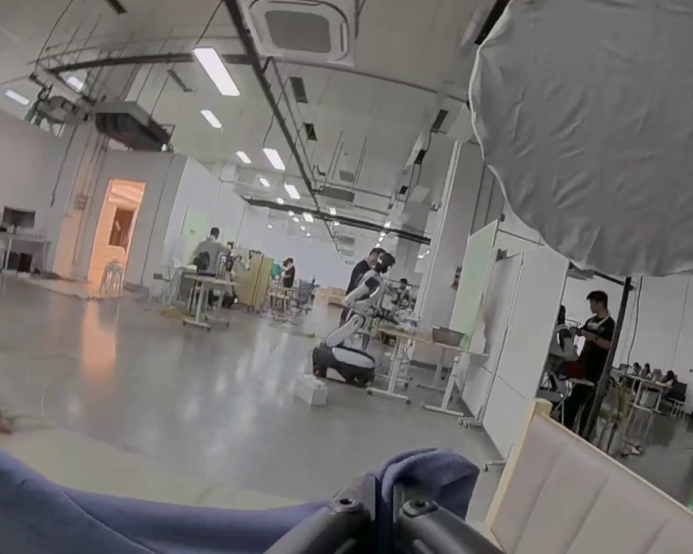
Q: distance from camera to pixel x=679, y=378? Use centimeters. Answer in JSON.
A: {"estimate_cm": 501}
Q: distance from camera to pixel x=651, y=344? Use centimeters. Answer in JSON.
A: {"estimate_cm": 563}
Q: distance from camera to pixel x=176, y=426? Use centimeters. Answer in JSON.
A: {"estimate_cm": 197}
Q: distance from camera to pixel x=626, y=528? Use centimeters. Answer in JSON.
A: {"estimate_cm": 34}
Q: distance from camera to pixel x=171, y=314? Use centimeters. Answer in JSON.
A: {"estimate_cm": 529}
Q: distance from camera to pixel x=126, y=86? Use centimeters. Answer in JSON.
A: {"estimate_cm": 554}
